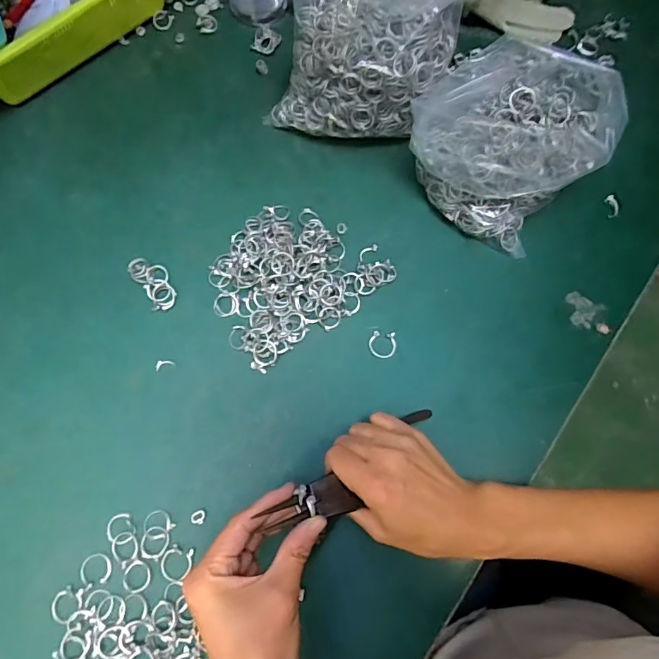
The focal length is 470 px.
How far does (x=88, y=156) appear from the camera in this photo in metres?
0.496

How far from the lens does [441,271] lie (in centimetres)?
43.8

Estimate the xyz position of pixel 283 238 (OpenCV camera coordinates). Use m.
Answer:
(-0.043, -0.085, 0.445)

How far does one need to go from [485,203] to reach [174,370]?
320 mm

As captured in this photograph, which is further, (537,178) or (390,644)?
(537,178)

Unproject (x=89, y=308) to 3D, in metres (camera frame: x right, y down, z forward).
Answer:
(-0.221, -0.019, 0.436)

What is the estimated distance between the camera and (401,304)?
0.427 meters

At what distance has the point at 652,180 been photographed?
0.458 meters

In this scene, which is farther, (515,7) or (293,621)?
(515,7)

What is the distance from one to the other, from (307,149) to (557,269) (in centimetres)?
27.9

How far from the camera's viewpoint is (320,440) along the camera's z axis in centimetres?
39.6

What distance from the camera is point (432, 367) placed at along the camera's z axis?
0.405m

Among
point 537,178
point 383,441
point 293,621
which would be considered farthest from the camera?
point 537,178

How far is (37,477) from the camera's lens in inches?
15.60

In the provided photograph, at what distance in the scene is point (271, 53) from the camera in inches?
20.86

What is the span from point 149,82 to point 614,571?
621mm

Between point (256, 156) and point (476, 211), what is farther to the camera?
point (256, 156)

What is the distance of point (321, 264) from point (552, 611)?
1.151 ft

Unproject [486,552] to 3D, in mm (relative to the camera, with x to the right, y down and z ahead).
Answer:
(102, 145, 308)

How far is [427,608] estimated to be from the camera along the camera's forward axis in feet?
1.176

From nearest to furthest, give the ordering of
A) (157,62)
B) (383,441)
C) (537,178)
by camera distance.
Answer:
1. (383,441)
2. (537,178)
3. (157,62)

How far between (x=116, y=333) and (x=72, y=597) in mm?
212
